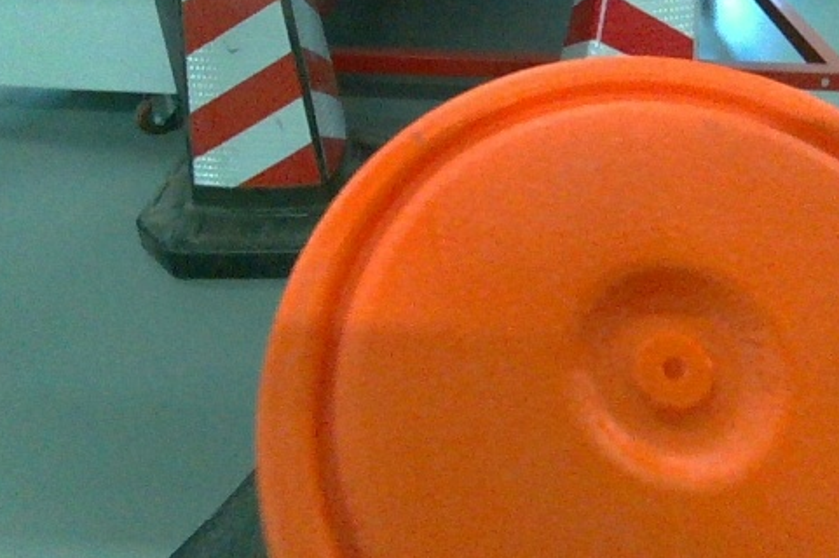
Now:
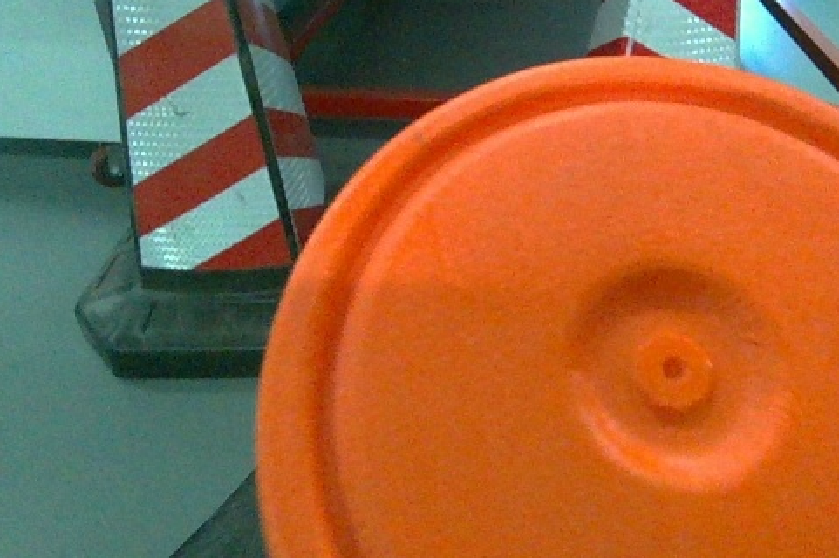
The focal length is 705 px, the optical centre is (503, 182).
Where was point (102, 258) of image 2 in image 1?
[155, 186]
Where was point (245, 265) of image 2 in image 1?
[282, 183]
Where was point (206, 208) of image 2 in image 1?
[251, 132]
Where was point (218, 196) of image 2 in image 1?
[261, 121]
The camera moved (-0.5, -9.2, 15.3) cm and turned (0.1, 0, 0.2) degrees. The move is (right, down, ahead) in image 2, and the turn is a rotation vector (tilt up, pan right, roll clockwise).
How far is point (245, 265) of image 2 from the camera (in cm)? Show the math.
In image 1: (282, 183)
Lens distortion: small
Without the rotation = (282, 183) rotated by (-0.1, 0, -0.2) degrees = (282, 185)
Disparity in y = 185 - 265 = -80 px
Pixels from centre = 185 - 182 = 3 px
Depth = (focal length × move down - pixels from centre × move ahead) / disparity = (705 × (-9.2) - 3 × 15.3) / (-80) = (-6486 - 45.9) / (-80) = -6531.9 / (-80) = 81.6 cm
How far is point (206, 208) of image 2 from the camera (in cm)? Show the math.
In image 1: (251, 132)
Lens distortion: small
Without the rotation = (251, 132) rotated by (-0.1, 0, -0.2) degrees = (251, 134)
Disparity in y = 134 - 208 = -74 px
Pixels from centre = 134 - 182 = -48 px
Depth = (focal length × move down - pixels from centre × move ahead) / disparity = (705 × (-9.2) - (-48) × 15.3) / (-74) = (-6486 - (-734.4)) / (-74) = -5751.6 / (-74) = 77.7 cm
